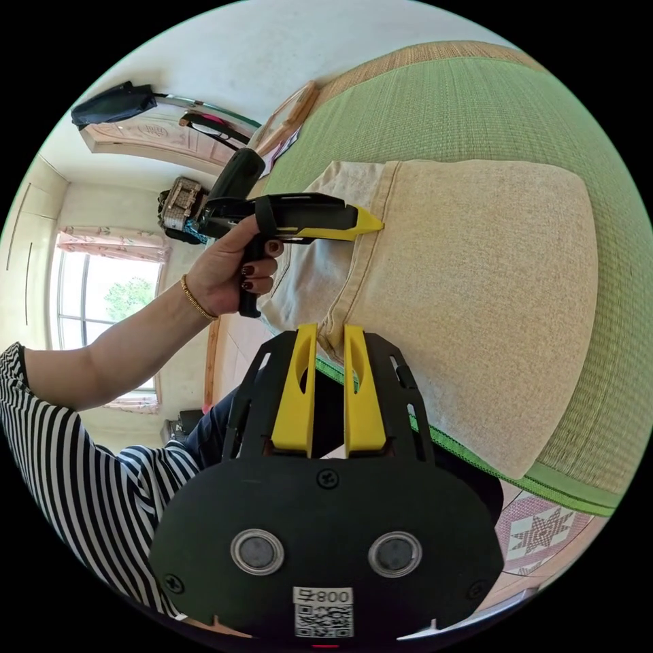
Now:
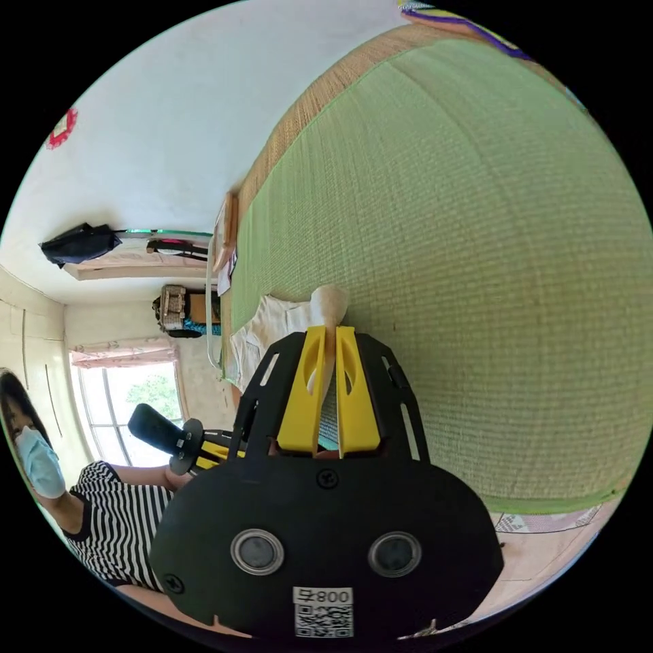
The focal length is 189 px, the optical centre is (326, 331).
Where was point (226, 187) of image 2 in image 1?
[313, 75]
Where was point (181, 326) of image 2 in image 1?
[182, 226]
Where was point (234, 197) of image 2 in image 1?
[317, 88]
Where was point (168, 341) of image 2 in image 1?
[162, 240]
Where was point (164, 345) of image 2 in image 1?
[157, 242]
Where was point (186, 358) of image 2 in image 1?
[175, 264]
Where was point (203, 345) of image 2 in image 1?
[195, 255]
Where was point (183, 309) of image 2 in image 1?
[190, 206]
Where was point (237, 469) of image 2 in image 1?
on the gripper
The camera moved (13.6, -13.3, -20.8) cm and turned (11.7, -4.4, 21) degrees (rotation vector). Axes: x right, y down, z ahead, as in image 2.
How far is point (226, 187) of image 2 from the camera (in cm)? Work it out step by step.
Match in image 1: (313, 75)
Lens distortion: too large to triangulate
Depth by eye ≈ 72.6 cm
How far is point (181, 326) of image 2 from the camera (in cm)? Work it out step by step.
Match in image 1: (182, 226)
Lens distortion: too large to triangulate
Depth by eye ≈ 202.5 cm
